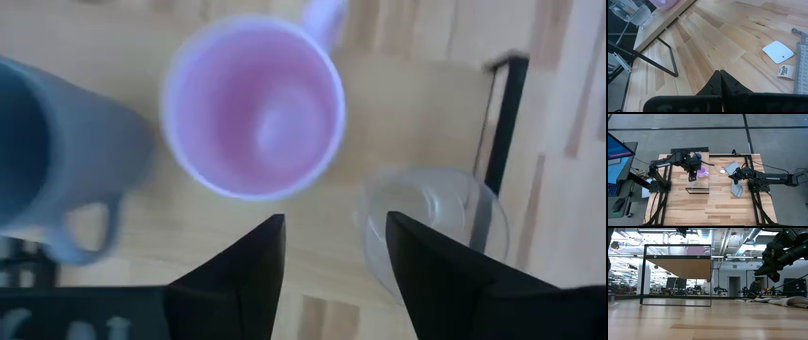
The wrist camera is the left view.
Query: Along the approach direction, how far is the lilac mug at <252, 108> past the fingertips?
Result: 0.128 meters in the pointing direction.
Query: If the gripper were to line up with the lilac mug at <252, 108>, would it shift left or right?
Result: The answer is left.
